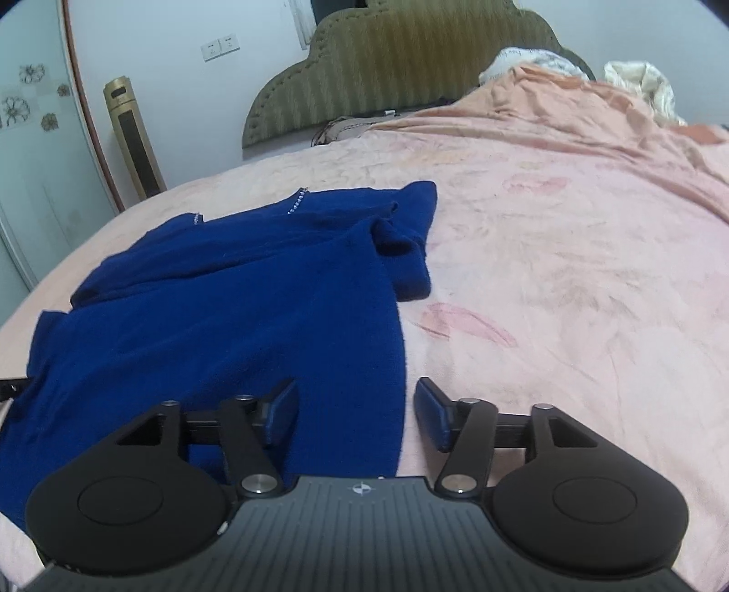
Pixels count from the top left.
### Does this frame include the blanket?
yep

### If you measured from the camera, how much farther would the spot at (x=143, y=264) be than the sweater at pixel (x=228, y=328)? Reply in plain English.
Along the optical axis, the spot at (x=143, y=264) lies beyond the sweater at pixel (x=228, y=328) by 12.6 centimeters.

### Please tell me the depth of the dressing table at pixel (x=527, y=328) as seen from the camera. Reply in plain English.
No dressing table in view, so I can't say.

